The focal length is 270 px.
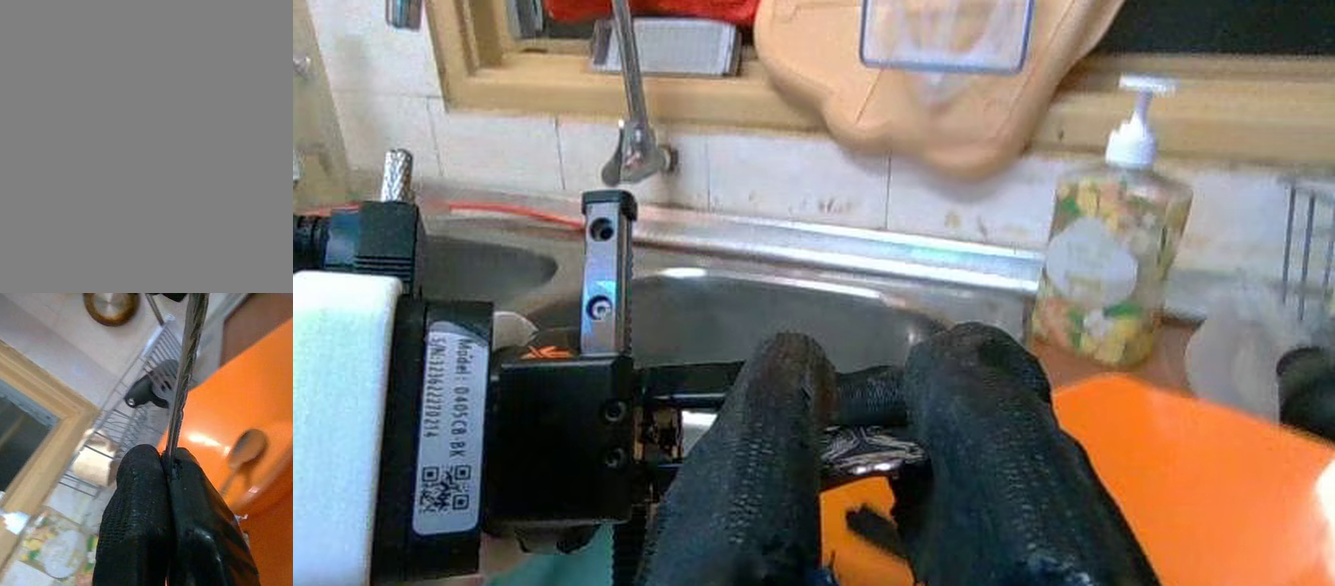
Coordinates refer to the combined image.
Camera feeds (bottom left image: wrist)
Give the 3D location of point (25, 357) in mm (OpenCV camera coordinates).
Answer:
(-324, -221, 708)

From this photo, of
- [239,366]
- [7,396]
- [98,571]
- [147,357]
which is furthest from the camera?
[7,396]

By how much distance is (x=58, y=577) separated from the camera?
370 mm

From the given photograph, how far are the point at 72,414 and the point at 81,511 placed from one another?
0.290 meters

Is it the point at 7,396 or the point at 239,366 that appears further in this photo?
the point at 7,396

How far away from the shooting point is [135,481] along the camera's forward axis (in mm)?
71

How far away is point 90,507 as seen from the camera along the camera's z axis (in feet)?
1.810

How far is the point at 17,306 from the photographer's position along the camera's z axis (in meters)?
0.770

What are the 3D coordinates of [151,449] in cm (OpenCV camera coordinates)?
(0.1, 0.3, 8.8)

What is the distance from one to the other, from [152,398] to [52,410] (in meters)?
0.350

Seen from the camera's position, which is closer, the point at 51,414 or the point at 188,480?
the point at 188,480

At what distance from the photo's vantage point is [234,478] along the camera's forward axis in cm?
23.8

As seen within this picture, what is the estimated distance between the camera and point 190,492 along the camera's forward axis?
0.067 meters

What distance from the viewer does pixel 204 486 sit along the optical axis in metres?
0.070

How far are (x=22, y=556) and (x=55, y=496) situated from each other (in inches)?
7.21

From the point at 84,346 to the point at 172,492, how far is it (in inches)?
32.48

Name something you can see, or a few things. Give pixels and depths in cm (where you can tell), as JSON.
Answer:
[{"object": "metal spoon", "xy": [240, 455], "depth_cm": 23.8}, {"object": "thin metal fork", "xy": [188, 361]}]

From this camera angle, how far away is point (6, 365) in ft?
2.234
